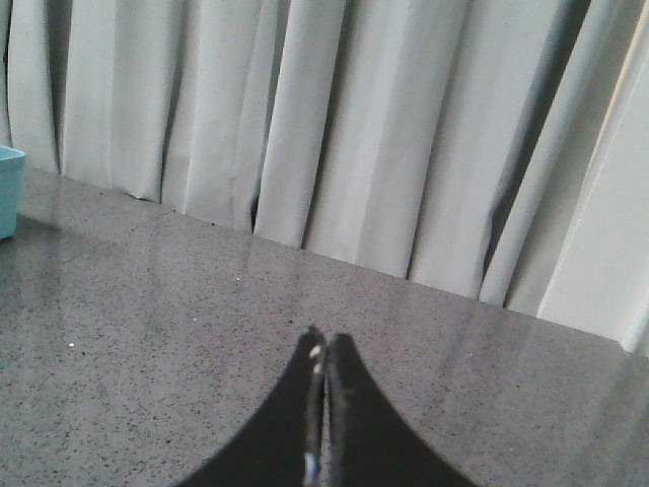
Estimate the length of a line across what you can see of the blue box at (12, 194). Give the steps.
Real span ≈ 10.3 cm
Edge pixels: (12, 148), (12, 234)
Span in pixels = 234 - 148 = 86 px
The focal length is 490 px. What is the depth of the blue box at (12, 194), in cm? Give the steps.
Distance = focal length * real span / span in pixels = 490 * 10.3 / 86 = 58.7 cm
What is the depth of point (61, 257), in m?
0.584
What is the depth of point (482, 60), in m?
0.635
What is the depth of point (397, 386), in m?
0.489
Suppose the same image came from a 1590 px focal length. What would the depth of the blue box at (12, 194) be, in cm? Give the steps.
Distance = focal length * real span / span in pixels = 1590 * 10.3 / 86 = 190.4 cm
